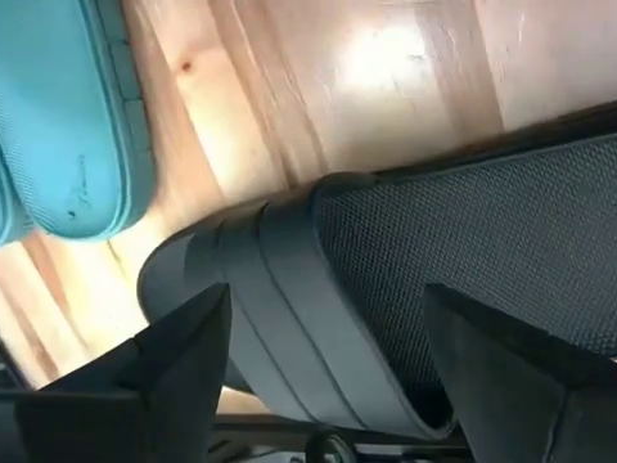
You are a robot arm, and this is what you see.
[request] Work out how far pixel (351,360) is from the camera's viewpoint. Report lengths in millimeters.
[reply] 152 mm.
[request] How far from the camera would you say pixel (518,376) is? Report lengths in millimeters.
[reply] 72 mm.
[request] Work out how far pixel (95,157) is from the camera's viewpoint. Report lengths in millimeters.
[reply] 199 mm.
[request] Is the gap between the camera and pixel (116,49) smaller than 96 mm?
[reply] No.
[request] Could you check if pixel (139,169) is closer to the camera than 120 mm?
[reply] No.
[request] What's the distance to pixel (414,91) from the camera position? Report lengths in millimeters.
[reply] 153 mm.
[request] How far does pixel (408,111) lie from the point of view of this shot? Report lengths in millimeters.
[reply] 157 mm.
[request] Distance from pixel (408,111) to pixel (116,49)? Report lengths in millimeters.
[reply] 130 mm.
